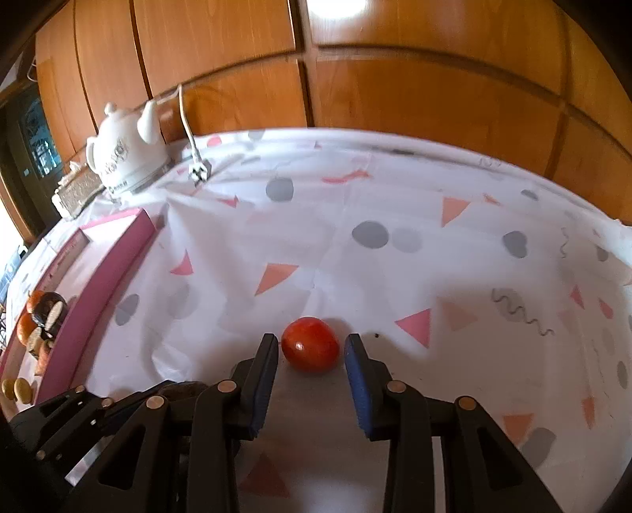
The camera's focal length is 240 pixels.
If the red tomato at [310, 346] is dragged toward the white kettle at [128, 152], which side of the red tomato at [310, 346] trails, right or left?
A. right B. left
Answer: A
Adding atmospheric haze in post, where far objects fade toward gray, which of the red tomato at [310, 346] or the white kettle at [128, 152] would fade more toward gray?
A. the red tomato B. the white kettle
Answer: B
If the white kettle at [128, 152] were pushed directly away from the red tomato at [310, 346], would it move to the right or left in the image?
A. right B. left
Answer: B
